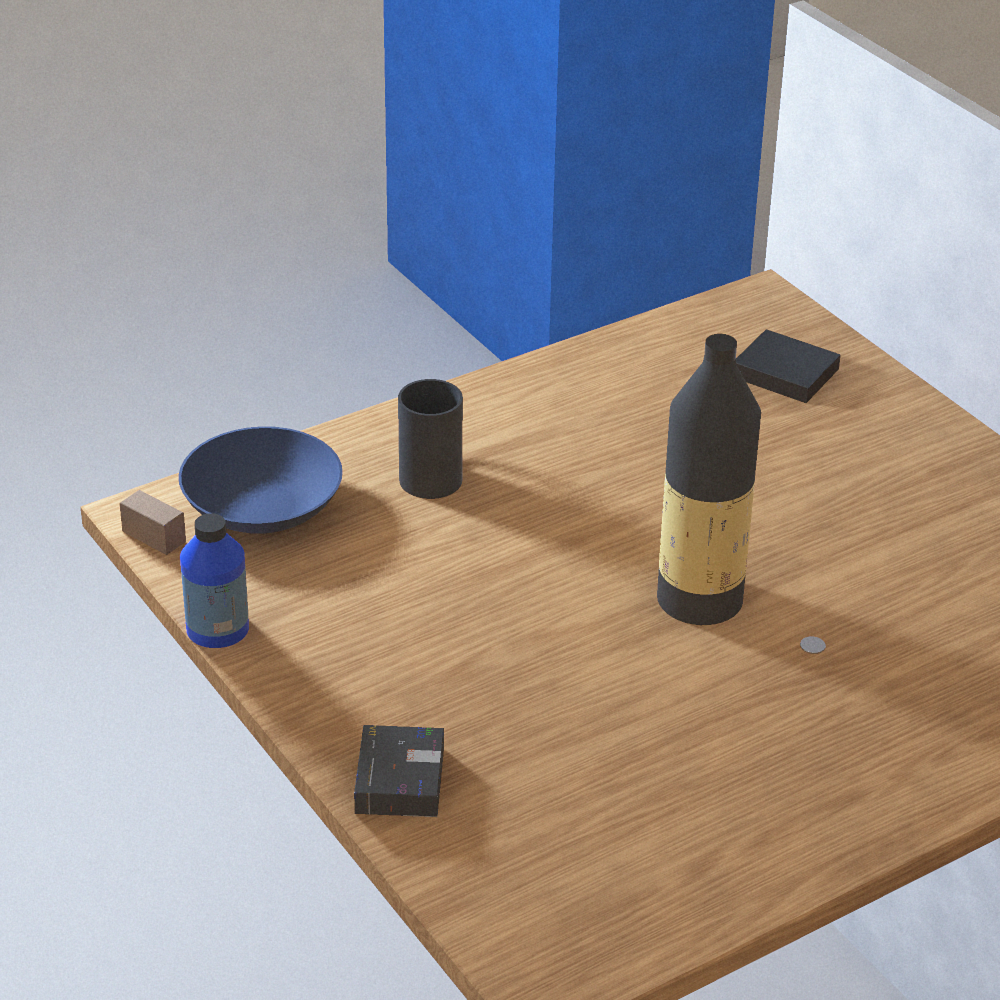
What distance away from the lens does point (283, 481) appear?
2.57m

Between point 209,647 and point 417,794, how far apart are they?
0.32 meters

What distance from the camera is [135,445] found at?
4.22 m

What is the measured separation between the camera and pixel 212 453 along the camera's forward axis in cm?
256.3

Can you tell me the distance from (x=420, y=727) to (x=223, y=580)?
0.819 ft

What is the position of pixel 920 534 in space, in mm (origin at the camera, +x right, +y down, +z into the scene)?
(445, 37, 2520)

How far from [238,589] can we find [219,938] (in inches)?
43.43

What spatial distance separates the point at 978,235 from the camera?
8.495ft

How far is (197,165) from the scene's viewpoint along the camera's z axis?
503.4 centimetres

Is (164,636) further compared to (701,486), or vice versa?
(164,636)

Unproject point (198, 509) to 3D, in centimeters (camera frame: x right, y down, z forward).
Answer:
(-31.3, 1.0, 246.6)

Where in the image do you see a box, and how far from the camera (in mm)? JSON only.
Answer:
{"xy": [787, 365], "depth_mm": 2734}

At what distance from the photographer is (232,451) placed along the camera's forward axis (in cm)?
257.6

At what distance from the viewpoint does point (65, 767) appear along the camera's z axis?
356.1 centimetres

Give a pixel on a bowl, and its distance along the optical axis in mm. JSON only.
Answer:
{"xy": [261, 478], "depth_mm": 2575}

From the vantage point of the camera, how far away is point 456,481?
8.406 feet

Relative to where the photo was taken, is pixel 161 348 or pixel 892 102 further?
pixel 161 348

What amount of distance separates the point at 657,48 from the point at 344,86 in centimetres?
144.0

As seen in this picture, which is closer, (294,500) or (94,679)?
(294,500)
